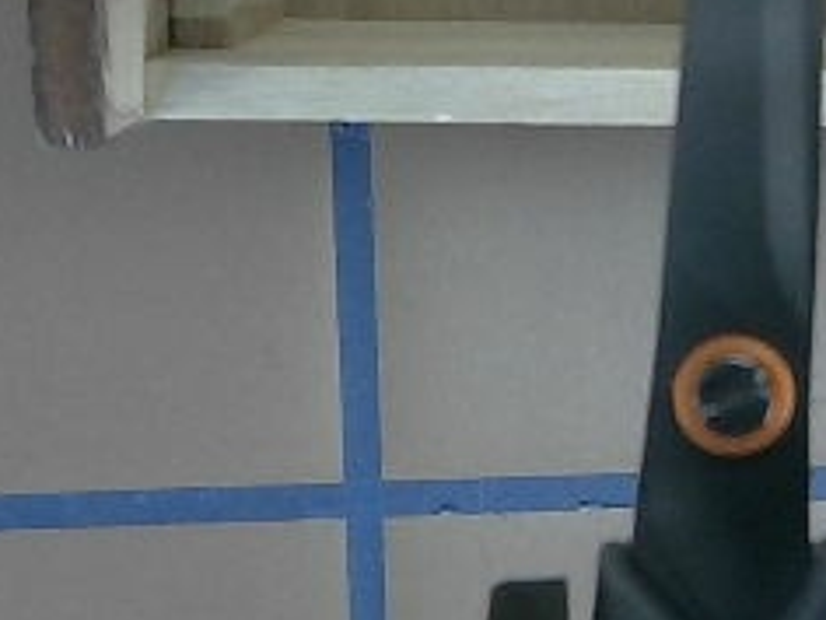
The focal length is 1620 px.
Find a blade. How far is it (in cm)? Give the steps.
Location: (719, 541)
Edges: (684, 43), (821, 47)
Size in the image = sqrt((821 - 684)**2 + (47 - 43)**2) = 137 px
Actual size ~ 1.2 cm
Depth = focal length * actual size / size in the image = 1620 * 1.2 / 137 = 14.2 cm
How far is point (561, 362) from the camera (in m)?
0.42
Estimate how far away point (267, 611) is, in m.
0.43
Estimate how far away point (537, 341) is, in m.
0.42
